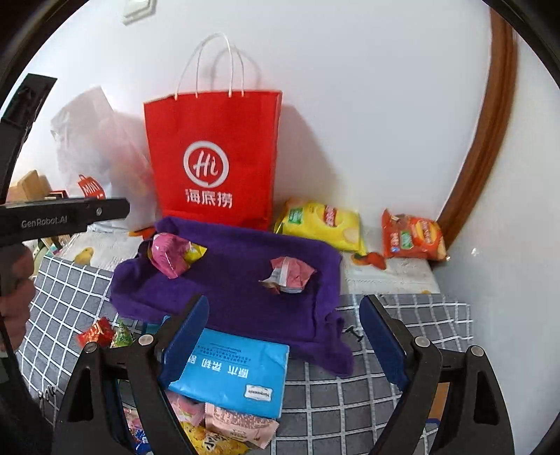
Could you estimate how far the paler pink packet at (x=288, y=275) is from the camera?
30.1 cm.

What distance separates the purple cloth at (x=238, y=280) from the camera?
The depth is 34.3 cm.

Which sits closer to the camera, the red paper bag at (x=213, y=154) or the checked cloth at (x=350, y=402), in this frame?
Pretty sure it's the checked cloth.

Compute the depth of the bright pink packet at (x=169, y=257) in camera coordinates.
29.0 cm from the camera.

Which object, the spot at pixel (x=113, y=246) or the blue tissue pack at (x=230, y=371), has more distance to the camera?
The spot at pixel (x=113, y=246) is the more distant one.

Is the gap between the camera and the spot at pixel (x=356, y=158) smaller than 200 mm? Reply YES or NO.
NO.

